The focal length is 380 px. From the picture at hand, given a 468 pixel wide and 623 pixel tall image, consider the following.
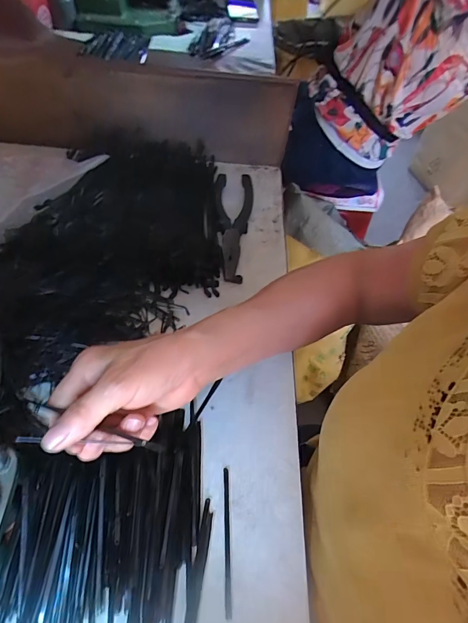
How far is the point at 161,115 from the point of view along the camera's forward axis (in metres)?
0.533

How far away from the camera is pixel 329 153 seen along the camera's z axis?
33.62 inches

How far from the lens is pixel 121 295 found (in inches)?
15.70

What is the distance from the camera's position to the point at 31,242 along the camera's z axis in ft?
1.250

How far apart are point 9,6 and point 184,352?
0.835m

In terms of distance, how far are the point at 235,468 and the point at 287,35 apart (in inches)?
50.01

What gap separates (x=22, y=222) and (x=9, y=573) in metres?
0.315

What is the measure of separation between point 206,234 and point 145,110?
21.0 cm

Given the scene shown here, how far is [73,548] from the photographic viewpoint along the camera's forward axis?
0.255 metres

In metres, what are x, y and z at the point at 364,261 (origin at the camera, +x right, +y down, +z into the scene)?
(0.119, -0.045, 0.348)

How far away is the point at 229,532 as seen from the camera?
286mm

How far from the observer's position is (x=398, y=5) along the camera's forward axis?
69.6cm

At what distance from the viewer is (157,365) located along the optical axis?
245 mm

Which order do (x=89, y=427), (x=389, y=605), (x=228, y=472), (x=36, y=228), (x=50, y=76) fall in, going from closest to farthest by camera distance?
(x=389, y=605) → (x=89, y=427) → (x=228, y=472) → (x=36, y=228) → (x=50, y=76)

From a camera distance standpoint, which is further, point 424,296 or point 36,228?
point 36,228

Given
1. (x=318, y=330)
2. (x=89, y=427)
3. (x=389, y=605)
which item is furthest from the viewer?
(x=318, y=330)

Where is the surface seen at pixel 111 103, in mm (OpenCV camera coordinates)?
(-165, -279, 514)

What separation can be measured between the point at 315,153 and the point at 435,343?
712mm

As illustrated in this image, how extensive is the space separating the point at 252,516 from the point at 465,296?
22.0 centimetres

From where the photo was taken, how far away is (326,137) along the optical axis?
827 millimetres

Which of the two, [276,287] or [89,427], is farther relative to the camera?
[276,287]

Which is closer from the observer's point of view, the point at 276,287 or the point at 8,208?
the point at 276,287

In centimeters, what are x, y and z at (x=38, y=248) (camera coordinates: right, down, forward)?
(-19.7, -6.3, 37.7)
